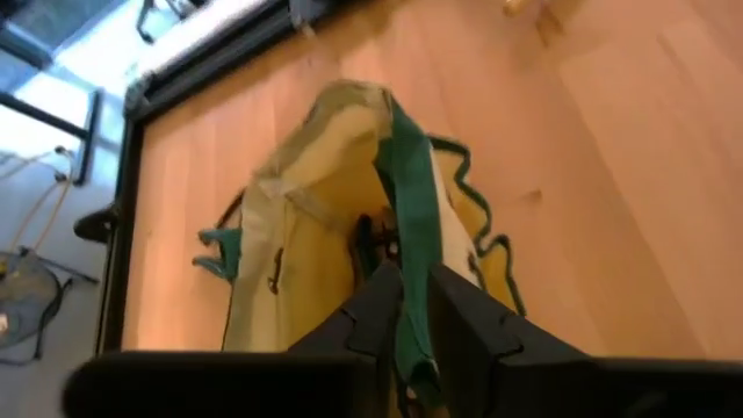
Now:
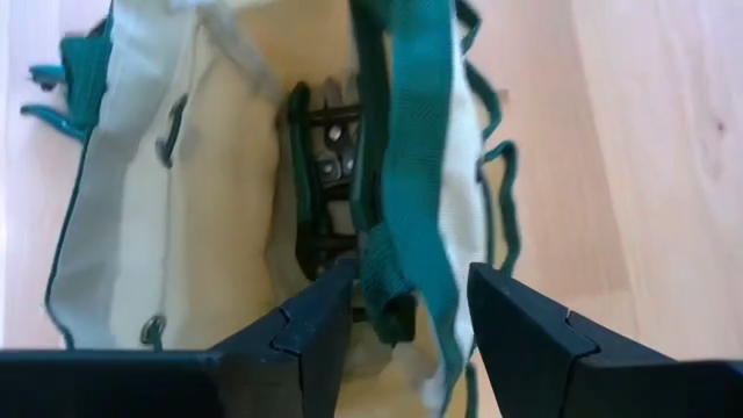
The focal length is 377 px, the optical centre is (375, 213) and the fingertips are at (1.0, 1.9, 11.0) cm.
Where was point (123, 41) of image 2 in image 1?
[247, 226]
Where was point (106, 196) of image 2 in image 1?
[243, 317]
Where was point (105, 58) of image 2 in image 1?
[239, 238]
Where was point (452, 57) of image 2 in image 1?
[436, 191]
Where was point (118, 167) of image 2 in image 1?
[248, 299]
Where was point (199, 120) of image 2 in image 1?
[292, 260]
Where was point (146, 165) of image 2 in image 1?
[263, 295]
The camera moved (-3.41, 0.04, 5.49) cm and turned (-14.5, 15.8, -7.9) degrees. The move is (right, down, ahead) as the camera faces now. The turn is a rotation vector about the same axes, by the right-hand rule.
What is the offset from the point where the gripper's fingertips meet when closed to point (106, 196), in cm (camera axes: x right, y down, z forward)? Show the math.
In image 1: (243, 317)
Lens distortion: small, but the parallax is too slight for a reliable depth
Depth by eye ~ 10.4 cm
Right of the camera = (x - centre x) * depth / focal length = (106 - 375) * 10.4 / 377 = -7.4 cm
Down from the camera = (y - centre y) * depth / focal length = (196 - 213) * 10.4 / 377 = -0.5 cm
Offset = (right, down, depth) - fingertips = (-7.4, -0.5, 10.4) - (1.0, 1.9, 11.0) = (-8.4, -2.4, -0.6) cm
Between the fingers? no
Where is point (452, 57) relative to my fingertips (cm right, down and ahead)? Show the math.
In image 1: (436, 191)
Lens distortion: small
Corrected for the turn = (436, 191) rotated by (14.5, -15.8, 7.9) degrees = (341, 94)
Shift in x = 341 - 452 = -111 px
Pixels from centre = 341 - 375 = -34 px
Depth = (focal length * move right - pixels from centre * move ahead) / shift = (377 * (-3.41) - (-34) * 5.49) / (-111) = (-1285.57 - (-186.66)) / (-111) = -1098.91 / (-111) = 9.9 cm
Right of the camera = (x - centre x) * depth / focal length = (452 - 375) * 9.9 / 377 = 2.0 cm
Down from the camera = (y - centre y) * depth / focal length = (57 - 213) * 9.9 / 377 = -4.1 cm
Offset = (right, down, depth) - fingertips = (2.0, -4.1, 9.9) - (1.0, 1.9, 11.0) = (1.0, -6.0, -1.1) cm
Between the fingers? no
